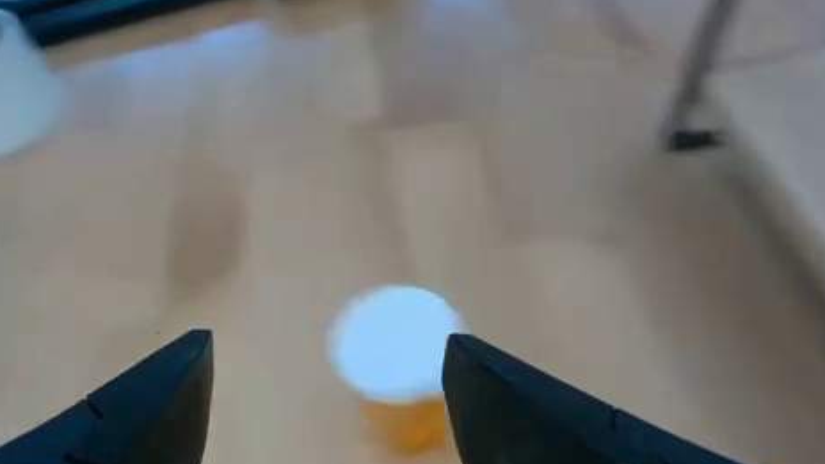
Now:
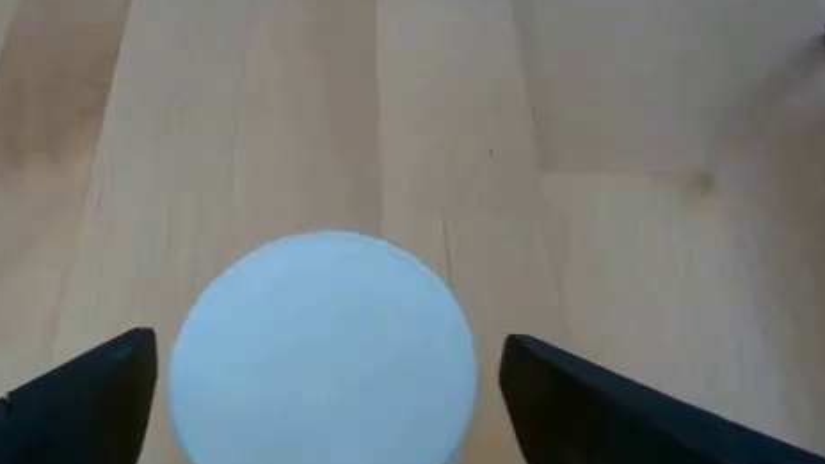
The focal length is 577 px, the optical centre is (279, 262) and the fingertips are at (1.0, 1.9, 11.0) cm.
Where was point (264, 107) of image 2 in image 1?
[335, 233]
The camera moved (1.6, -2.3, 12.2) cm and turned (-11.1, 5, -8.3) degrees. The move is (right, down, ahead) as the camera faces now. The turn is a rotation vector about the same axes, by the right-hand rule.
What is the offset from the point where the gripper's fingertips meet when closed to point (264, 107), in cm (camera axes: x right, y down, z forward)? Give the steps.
Match in image 1: (335, 233)
Lens distortion: small, but the shift is too small to rely on once the turn is undone
Estimated depth ≈ 19.2 cm
Right of the camera = (x - centre x) · depth / focal length = (264 - 279) · 19.2 / 577 = -0.5 cm
Down from the camera = (y - centre y) · depth / focal length = (107 - 262) · 19.2 / 577 = -5.2 cm
Offset = (right, down, depth) - fingertips = (-0.5, -5.2, 19.2) - (1.0, 1.9, 11.0) = (-1.5, -7.1, 8.2) cm
Between the fingers? no
